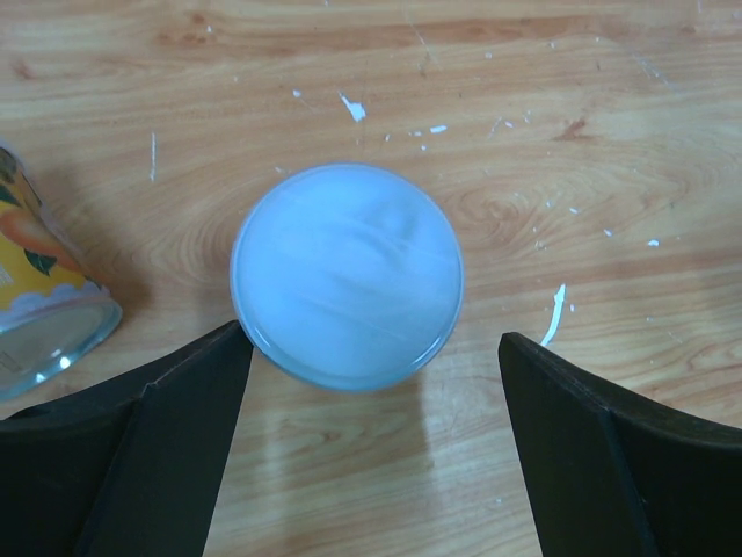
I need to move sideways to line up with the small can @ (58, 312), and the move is 0.092 m left.
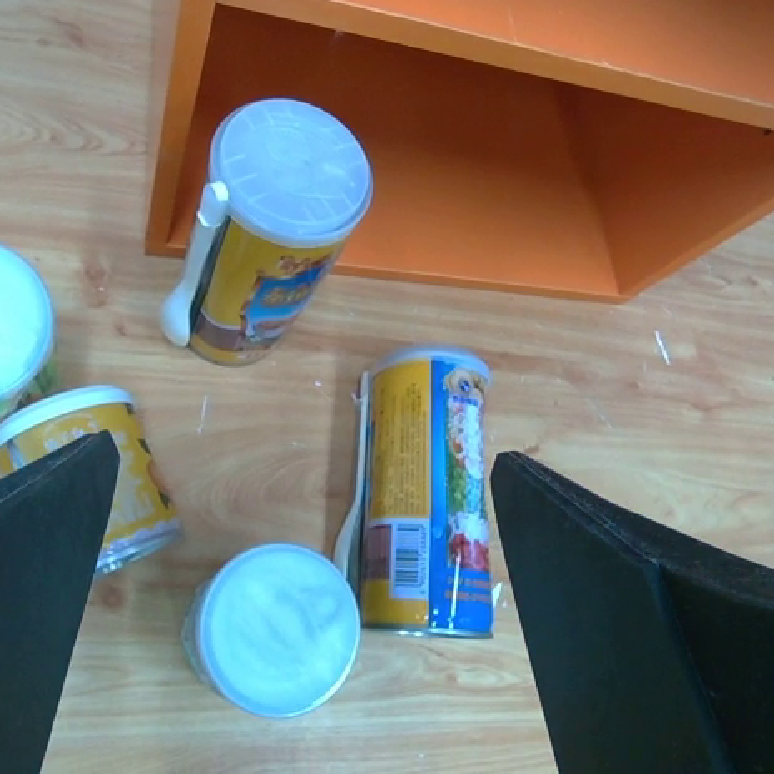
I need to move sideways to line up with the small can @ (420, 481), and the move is 0.055 m right.
